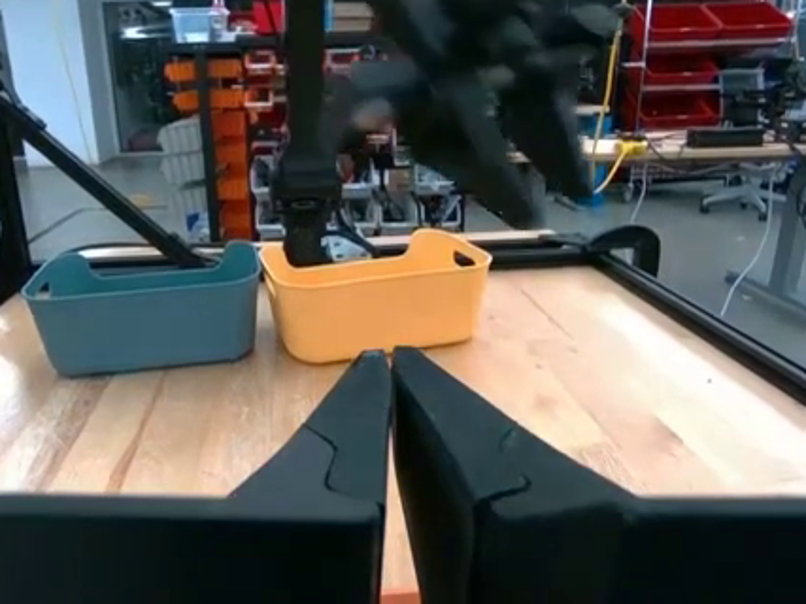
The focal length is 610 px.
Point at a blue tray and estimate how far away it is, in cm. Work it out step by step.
Pixel: (121, 321)
Edge pixels: (34, 317), (254, 302)
Size in pixels = sqrt((254 - 34)**2 + (317 - 302)**2) = 221 px
True size ~ 18.5 cm
Distance = focal length * true size / size in pixels = 610 * 18.5 / 221 = 51.1 cm
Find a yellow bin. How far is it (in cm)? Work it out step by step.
Pixel: (386, 302)
Edge pixels: (273, 305), (484, 285)
Size in pixels = sqrt((484 - 273)**2 + (305 - 285)**2) = 212 px
True size ~ 18.7 cm
Distance = focal length * true size / size in pixels = 610 * 18.7 / 212 = 53.8 cm
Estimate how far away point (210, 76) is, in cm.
267.2
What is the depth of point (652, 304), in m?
0.649
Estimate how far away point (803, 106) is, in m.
3.427
